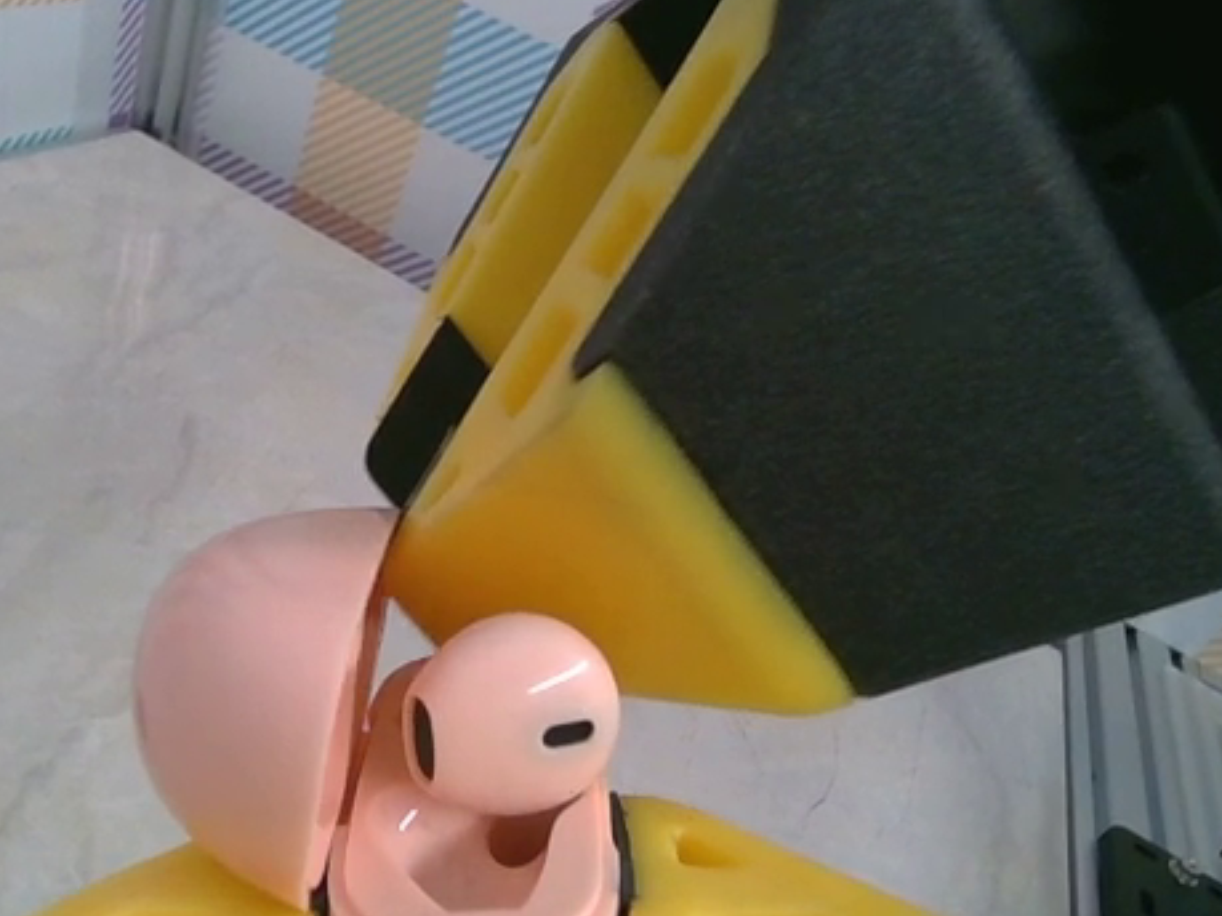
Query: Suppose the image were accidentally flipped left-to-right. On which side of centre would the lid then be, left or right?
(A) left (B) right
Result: (B)
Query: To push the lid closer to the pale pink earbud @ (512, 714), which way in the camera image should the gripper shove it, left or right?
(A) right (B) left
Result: (A)
